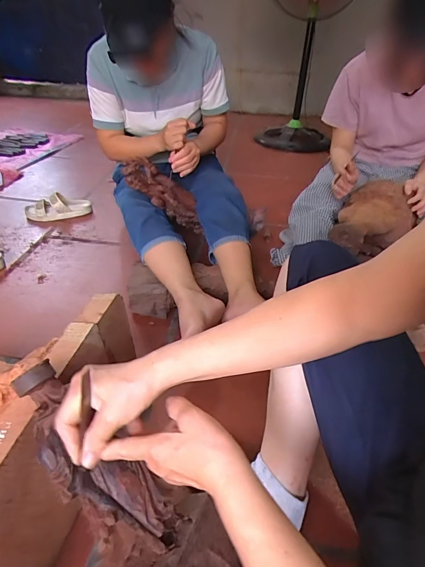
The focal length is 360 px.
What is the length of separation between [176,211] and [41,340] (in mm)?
487

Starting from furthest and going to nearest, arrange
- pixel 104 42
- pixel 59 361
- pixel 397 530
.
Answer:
pixel 104 42 → pixel 59 361 → pixel 397 530

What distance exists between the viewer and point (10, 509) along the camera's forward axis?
0.40m

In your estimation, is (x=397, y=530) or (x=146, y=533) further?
(x=146, y=533)

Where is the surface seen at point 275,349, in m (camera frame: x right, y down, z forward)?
(0.063, 0.066, 0.361)

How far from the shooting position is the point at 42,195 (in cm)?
145.5

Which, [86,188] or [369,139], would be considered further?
[86,188]

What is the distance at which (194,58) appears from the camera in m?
0.97

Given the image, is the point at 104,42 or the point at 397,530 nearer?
the point at 397,530

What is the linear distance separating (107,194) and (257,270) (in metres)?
0.77

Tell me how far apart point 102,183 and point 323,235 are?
1003 millimetres

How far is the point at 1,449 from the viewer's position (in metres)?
0.39

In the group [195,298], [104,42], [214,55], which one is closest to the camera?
[195,298]

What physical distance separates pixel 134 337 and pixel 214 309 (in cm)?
21.2

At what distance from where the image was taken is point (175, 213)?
1.03 metres

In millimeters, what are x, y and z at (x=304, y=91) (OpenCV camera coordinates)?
(593, -1244, 2334)

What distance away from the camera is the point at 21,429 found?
407 millimetres

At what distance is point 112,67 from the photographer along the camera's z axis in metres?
0.99

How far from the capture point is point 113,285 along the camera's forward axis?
1026 millimetres

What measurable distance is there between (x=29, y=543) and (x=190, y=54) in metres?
1.06

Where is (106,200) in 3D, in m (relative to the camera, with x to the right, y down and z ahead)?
(-0.422, -0.329, 1.431)

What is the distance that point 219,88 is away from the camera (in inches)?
44.19

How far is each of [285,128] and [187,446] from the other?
87.64 inches
